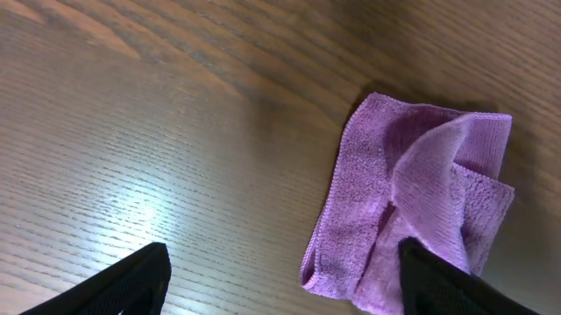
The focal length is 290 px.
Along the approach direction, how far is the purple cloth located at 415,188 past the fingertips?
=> 11.1 centimetres
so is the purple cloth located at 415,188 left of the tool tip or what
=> no
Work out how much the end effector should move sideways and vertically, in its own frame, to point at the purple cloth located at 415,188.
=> 10.1 centimetres to the right, then 4.2 centimetres down
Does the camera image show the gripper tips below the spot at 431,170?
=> yes
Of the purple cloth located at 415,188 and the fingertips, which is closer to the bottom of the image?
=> the fingertips
